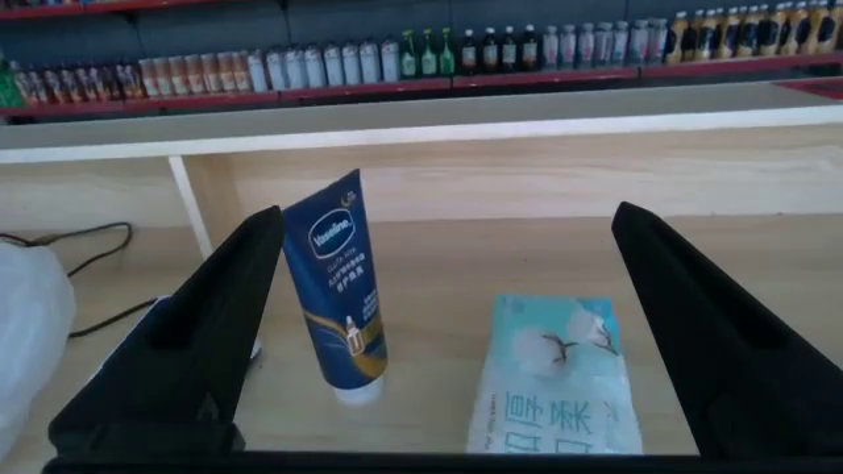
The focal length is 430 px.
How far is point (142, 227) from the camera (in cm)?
69.8
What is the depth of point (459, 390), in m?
0.381
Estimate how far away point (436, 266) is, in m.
0.543
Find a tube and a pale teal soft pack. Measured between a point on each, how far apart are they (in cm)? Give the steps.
Tube: at (326, 242), depth ≈ 28.3 cm
Pale teal soft pack: at (555, 399), depth ≈ 29.8 cm
Difference in the image plane ≈ 19.0 cm
Depth difference = 29.8 - 28.3 = 1.5 cm
Total distance = √(difference in the image plane² + depth difference²) = √(19.0² + 1.5²) = 19.1 cm
